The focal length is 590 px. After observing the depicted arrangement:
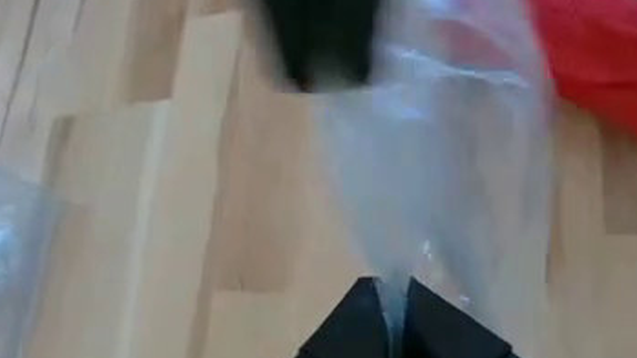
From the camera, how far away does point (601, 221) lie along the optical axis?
23.3cm

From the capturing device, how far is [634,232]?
22.7cm

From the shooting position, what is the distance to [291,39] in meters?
0.072

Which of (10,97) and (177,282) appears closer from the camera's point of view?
(177,282)

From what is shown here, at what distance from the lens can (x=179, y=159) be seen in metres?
0.320

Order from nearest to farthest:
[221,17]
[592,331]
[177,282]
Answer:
[592,331] → [177,282] → [221,17]

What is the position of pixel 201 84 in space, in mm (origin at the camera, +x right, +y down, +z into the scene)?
(-65, -52, 333)

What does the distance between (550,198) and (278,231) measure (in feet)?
0.405

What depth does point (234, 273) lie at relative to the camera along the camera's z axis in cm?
28.5

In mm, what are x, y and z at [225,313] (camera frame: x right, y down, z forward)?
(-45, 64, 279)

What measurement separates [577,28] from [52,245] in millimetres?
290

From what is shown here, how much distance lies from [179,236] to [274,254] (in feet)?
0.184

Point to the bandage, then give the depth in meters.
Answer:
(626, 28), 0.232 meters

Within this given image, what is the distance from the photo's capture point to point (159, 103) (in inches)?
13.36

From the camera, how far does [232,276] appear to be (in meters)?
0.284

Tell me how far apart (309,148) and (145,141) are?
0.102 m

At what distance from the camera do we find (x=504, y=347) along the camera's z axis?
7.6cm

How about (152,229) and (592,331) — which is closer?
(592,331)
